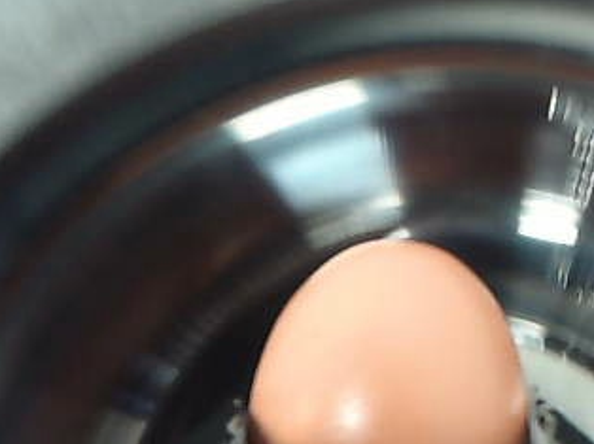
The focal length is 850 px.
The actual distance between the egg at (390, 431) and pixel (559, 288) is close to 13.4 cm.
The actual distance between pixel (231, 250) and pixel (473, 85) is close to 7.5 cm.
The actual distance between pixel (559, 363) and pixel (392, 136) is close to 10.5 cm.
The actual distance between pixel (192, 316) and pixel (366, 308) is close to 10.7 cm.
